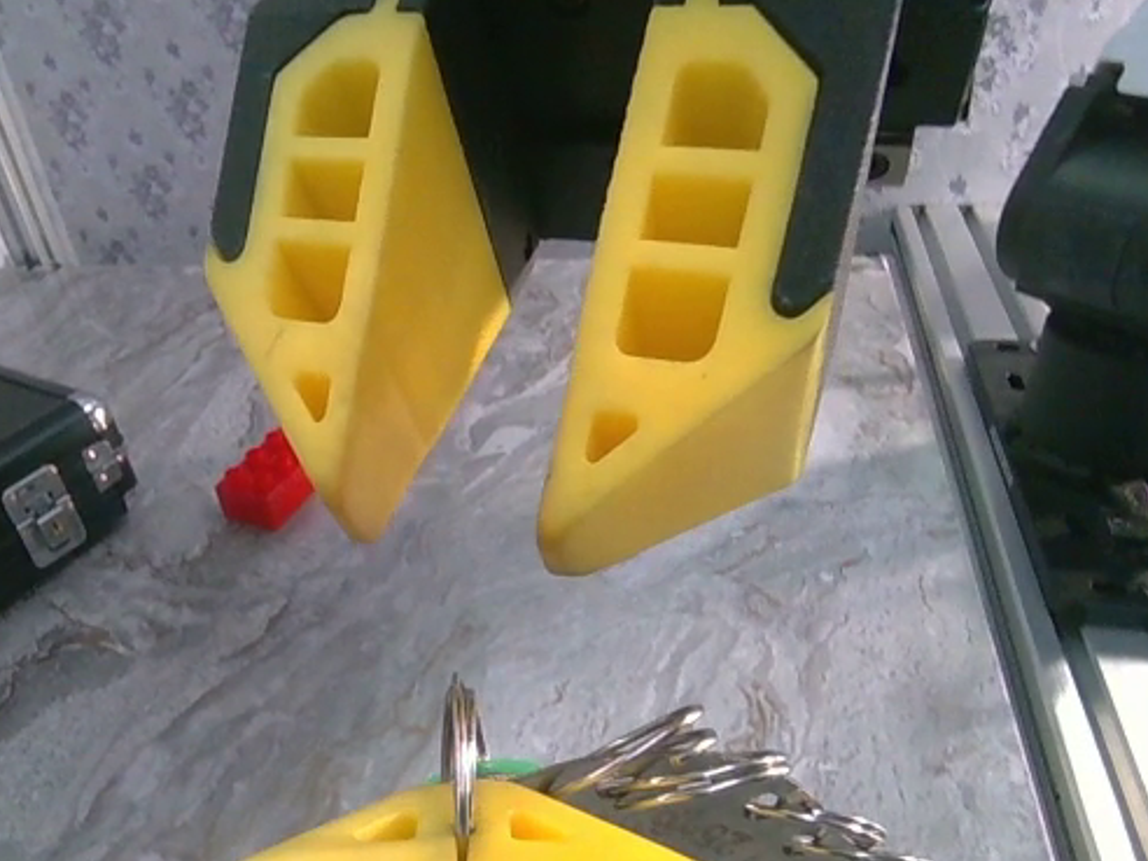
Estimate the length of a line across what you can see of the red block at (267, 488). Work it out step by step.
Physical size ≈ 3.6 cm
Opposite edges: (241, 461), (292, 513)
Apparent size = sqrt((292 - 241)^2 + (513 - 461)^2) = 73 px
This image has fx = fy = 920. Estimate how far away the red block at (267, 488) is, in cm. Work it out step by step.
Distance from the camera = focal length * physical size / apparent size = 920 * 3.6 / 73 = 45.4 cm
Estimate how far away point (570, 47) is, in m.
0.134
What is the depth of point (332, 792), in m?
0.306
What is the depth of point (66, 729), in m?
0.344
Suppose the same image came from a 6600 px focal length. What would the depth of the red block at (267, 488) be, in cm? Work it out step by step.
Distance from the camera = focal length * physical size / apparent size = 6600 * 3.6 / 73 = 325.5 cm
